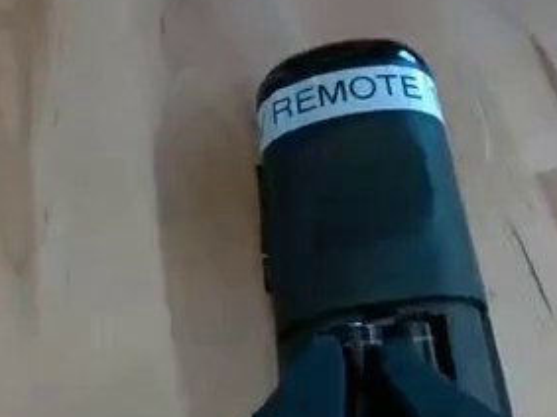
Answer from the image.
The nearer to the camera, of the spot at pixel x=309, y=215 and the spot at pixel x=128, y=179, is the spot at pixel x=309, y=215.
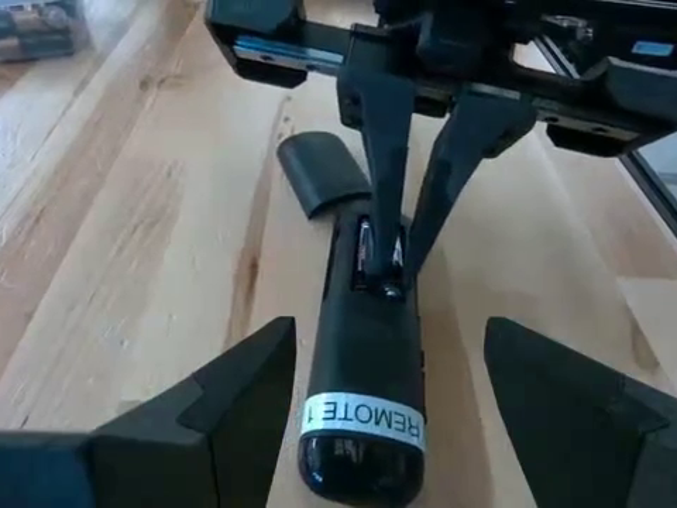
The nearer to the camera, of the black remote at x=366, y=359 and the spot at pixel x=562, y=199, is the black remote at x=366, y=359.
